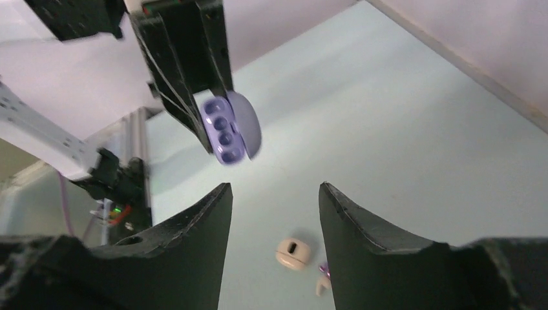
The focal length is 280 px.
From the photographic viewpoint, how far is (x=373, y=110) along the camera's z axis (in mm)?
556

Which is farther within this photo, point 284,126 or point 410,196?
point 284,126

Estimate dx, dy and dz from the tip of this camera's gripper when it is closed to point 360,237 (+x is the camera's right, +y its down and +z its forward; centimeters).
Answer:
(2.4, 0.6, -7.2)

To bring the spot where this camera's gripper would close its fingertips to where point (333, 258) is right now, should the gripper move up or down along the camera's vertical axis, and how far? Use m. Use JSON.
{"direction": "down", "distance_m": 0.023}

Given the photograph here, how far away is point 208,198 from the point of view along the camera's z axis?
118mm

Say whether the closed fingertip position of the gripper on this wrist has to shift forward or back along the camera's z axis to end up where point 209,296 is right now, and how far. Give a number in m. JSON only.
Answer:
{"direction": "back", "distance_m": 0.054}

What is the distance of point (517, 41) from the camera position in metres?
0.427

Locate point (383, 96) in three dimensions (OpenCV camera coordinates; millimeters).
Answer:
(219, -122, 566)

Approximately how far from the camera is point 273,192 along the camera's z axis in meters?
0.537

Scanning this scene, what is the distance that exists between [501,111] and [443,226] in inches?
9.18

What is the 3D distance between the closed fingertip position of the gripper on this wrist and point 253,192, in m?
0.409

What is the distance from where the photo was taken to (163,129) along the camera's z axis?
763 millimetres

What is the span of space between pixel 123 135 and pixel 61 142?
33.3 cm

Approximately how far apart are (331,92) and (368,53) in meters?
0.135

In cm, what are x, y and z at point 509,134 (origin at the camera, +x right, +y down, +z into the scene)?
(37.6, -3.6, 44.3)

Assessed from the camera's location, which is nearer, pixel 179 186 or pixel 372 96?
pixel 372 96

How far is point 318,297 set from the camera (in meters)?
0.416

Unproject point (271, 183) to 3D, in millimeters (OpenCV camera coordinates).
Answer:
(-10, 53, 551)

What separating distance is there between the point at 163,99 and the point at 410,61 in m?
0.527

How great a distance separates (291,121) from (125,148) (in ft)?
1.584

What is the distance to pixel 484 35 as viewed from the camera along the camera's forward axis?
478 millimetres

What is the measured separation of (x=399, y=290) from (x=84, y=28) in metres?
0.353

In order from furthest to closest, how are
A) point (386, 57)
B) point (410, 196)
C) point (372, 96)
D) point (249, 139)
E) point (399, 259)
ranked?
point (386, 57) > point (372, 96) > point (410, 196) > point (249, 139) > point (399, 259)

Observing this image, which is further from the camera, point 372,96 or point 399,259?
point 372,96

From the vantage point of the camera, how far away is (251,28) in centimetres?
78.3

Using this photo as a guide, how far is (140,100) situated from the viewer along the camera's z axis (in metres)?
0.836

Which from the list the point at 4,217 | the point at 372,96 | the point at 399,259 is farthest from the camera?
the point at 4,217
